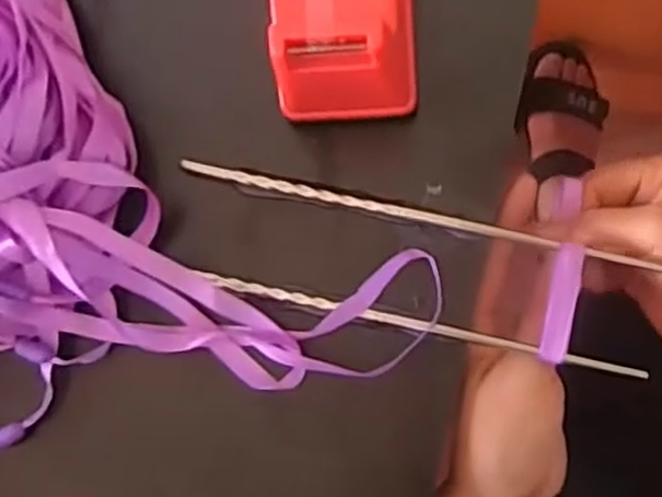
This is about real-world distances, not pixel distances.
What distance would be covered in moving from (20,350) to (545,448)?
244 mm

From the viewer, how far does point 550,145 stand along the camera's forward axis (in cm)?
89.9

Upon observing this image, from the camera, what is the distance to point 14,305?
1.178ft

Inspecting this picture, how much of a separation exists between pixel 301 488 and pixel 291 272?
0.323ft

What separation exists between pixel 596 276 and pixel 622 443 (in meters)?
0.317

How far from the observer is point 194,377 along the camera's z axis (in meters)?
0.363

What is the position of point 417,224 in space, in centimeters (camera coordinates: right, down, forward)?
(4.0, -1.0, 35.7)

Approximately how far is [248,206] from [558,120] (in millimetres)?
614

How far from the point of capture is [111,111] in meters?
0.367

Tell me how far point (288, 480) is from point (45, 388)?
0.393 ft

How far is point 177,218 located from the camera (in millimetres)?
389

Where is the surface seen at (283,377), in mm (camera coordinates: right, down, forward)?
(-20, 58, 353)

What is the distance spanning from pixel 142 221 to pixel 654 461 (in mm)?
486

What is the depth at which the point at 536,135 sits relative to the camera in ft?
2.962

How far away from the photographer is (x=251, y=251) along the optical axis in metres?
0.373

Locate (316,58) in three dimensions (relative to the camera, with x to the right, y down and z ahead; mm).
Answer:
(-4, -72, 313)

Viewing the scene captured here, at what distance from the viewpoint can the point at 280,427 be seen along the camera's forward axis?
353 millimetres

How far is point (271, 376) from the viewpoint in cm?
35.6
